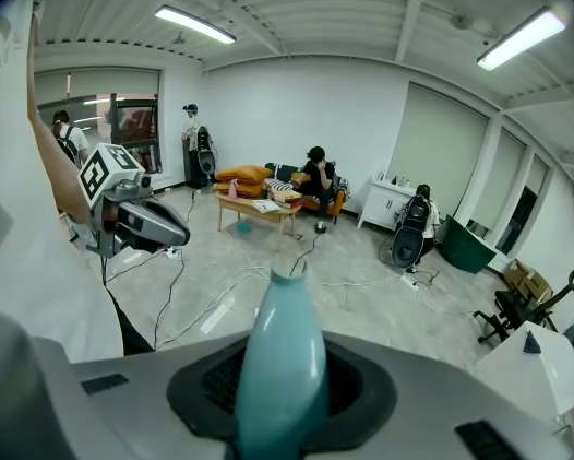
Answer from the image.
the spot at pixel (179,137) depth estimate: 299.6 centimetres.
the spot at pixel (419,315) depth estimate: 112.3 centimetres.
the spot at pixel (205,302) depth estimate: 106.1 centimetres.
